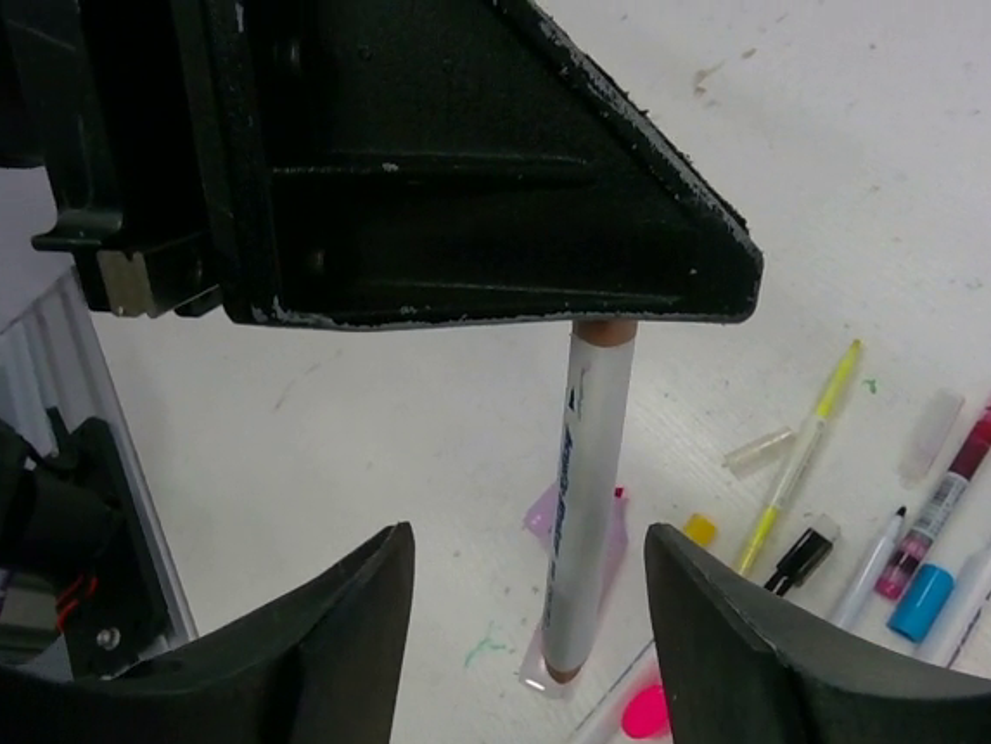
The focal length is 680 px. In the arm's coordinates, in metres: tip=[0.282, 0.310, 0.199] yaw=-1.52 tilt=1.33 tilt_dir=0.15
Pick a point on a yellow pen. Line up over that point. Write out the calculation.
Yellow pen: pixel (791, 474)
Where the gripper would land: (686, 626)
Error right in the picture: about 0.054 m
Error up in the picture: about 0.062 m
Picture right, in the arm's axes = (cos(yaw), sin(yaw)) = (cos(-1.52), sin(-1.52)) = (0.051, -0.999)
Picture up, in the arm's axes = (-sin(yaw), cos(yaw)) = (0.999, 0.051)
Move = error right * picture right + error up * picture up = 0.054 * (0.051, -0.999) + 0.062 * (0.999, 0.051) = (0.065, -0.051) m
Target = tip + move = (0.282, 0.310) + (0.065, -0.051) = (0.347, 0.259) m
Distance to move = sqrt(0.065^2 + (-0.051)^2) = 0.083 m
Lined up already (within 0.02 m)? 0.083 >= 0.02, so no
